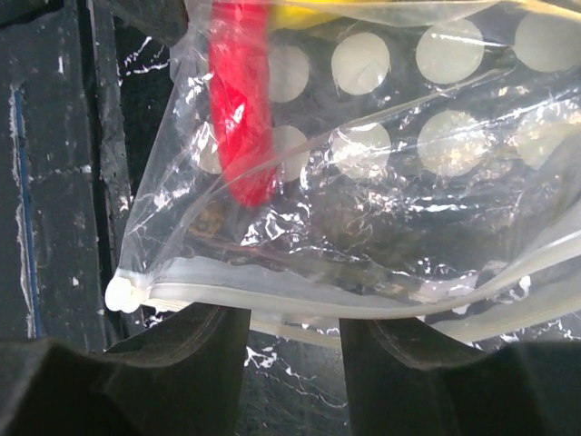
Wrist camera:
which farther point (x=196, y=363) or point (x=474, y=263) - Point (x=474, y=263)
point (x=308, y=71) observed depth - 8 inches
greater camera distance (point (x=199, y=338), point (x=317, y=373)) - Point (x=317, y=373)
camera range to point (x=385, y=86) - 7 inches
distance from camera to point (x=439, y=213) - 7 inches
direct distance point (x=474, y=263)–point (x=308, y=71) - 5 inches
